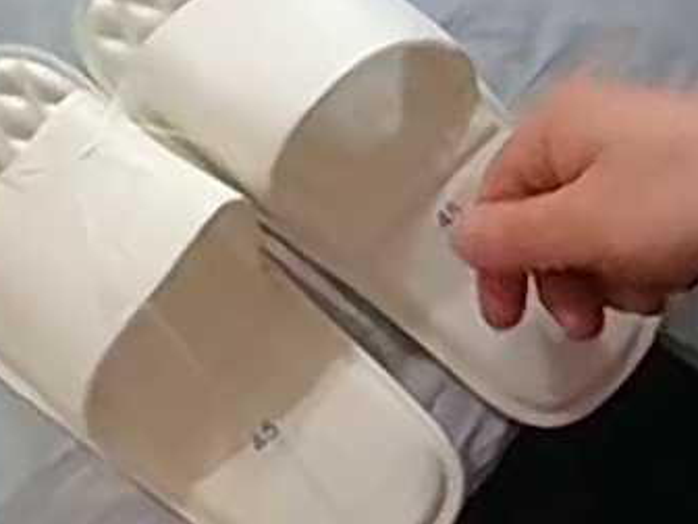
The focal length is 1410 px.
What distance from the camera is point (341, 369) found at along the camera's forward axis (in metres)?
0.485

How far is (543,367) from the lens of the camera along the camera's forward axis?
49.6cm

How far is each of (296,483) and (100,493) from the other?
0.224 ft

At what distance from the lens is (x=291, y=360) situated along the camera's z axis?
48.5 cm

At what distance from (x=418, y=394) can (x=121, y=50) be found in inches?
6.44

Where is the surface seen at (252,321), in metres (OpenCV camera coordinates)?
(-0.033, 0.020, 0.487)

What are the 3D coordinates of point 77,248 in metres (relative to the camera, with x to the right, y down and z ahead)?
(-0.090, -0.004, 0.465)

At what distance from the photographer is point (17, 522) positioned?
0.482 meters

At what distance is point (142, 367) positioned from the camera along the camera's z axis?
480 mm

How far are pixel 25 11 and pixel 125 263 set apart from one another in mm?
124

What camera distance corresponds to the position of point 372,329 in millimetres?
499

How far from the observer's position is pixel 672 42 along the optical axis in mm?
542

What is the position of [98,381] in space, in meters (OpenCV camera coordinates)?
(-0.085, 0.041, 0.479)

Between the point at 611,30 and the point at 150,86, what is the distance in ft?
0.577

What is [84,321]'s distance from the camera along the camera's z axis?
463mm

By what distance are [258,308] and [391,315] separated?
0.047 m

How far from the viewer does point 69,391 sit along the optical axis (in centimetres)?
46.5

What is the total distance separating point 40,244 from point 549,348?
0.179 metres
